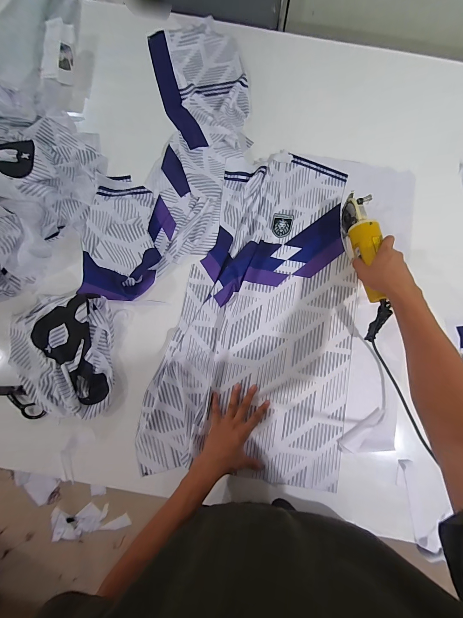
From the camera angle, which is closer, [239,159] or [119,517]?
[239,159]

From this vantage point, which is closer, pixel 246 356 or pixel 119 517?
pixel 246 356

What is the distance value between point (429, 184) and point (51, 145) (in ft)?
3.192

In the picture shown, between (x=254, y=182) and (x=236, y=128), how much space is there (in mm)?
167

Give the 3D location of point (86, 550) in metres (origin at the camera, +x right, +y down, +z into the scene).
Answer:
(-0.755, 1.261, 1.322)

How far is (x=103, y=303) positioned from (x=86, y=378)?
0.163 m

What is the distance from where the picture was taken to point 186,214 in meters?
0.614

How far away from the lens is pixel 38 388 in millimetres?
529

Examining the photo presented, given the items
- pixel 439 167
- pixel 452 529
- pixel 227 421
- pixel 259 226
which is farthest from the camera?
pixel 439 167

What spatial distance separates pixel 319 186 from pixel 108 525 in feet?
5.934

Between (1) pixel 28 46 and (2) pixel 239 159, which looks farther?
(1) pixel 28 46

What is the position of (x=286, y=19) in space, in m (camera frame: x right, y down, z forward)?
(0.180, -0.955, 0.836)

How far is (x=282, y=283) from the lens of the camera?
1.983 ft

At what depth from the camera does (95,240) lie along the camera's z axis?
1.928 feet

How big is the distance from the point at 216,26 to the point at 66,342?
0.941 m

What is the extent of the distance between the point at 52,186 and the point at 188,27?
610 millimetres

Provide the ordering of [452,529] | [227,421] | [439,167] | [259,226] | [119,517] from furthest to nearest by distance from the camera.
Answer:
[119,517]
[439,167]
[259,226]
[227,421]
[452,529]

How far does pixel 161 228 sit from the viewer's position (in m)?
0.613

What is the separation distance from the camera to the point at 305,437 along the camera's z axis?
1.820 ft

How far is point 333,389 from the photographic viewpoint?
0.574 m

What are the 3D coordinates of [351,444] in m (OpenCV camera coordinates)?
(0.261, 0.294, 0.551)

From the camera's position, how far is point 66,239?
1.973ft

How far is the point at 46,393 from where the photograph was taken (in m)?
0.527
